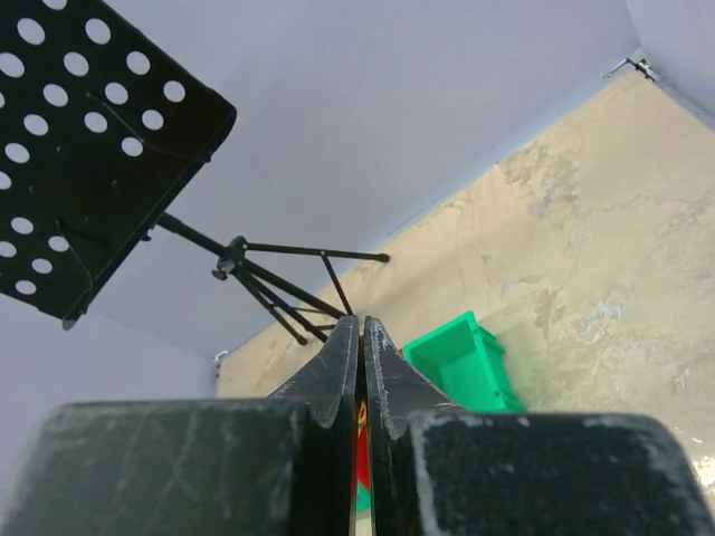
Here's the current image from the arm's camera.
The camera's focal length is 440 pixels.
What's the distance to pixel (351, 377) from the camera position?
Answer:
9.2 centimetres
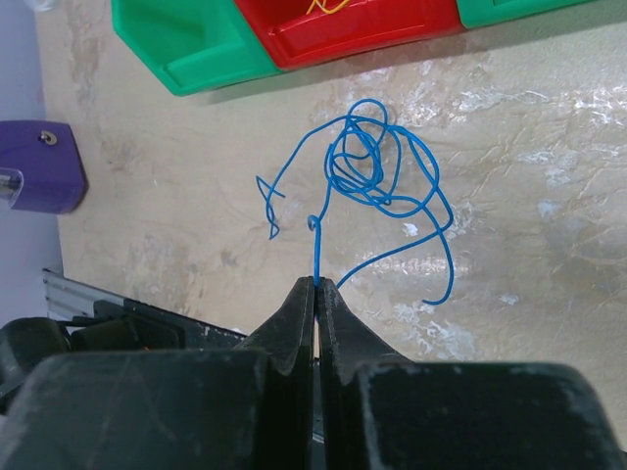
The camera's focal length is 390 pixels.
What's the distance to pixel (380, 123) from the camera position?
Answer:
25.0 centimetres
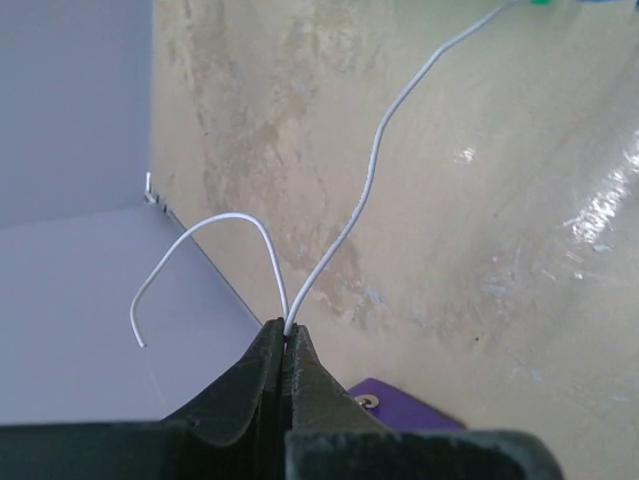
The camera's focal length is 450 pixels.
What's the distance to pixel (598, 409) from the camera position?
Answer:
24.5 centimetres
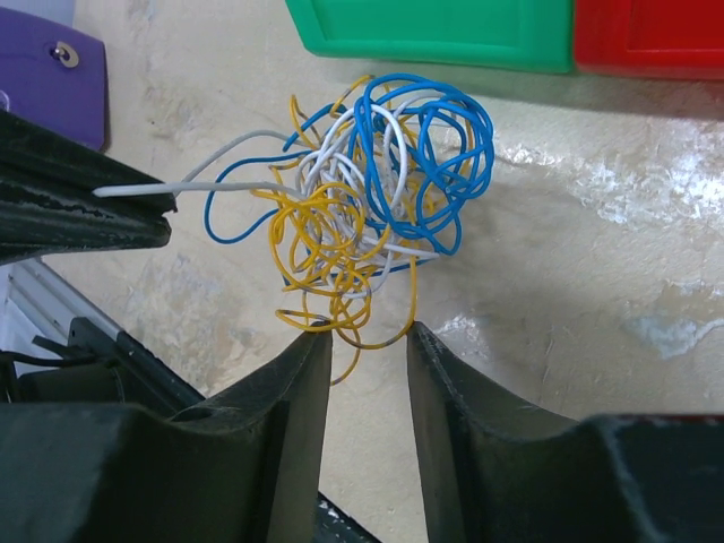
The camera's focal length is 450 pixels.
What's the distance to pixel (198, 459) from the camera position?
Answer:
4.3 centimetres
